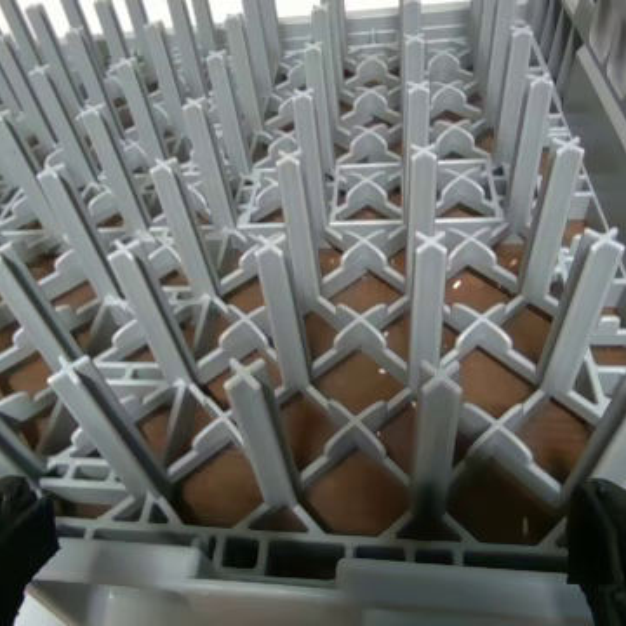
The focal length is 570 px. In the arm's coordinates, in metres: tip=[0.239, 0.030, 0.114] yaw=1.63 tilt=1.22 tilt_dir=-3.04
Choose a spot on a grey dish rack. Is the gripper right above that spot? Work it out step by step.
Grey dish rack: at (112, 153)
Spot straight below the gripper: (305, 564)
Error right in the picture: about -0.102 m
Error up in the picture: about 0.222 m
Picture right, in the arm's axes = (cos(yaw), sin(yaw)) = (cos(1.63), sin(1.63)) = (-0.059, 0.998)
Picture up, in the arm's axes = (-sin(yaw), cos(yaw)) = (-0.998, -0.059)
Move = error right * picture right + error up * picture up = -0.102 * (-0.059, 0.998) + 0.222 * (-0.998, -0.059) = (-0.216, -0.115) m
Goal = tip + move = (0.239, 0.030) + (-0.216, -0.115) = (0.023, -0.085) m
Length of the move = sqrt((-0.216)^2 + (-0.115)^2) = 0.245 m
Lined up (within 0.02 m)? 0.245 >= 0.02, so no
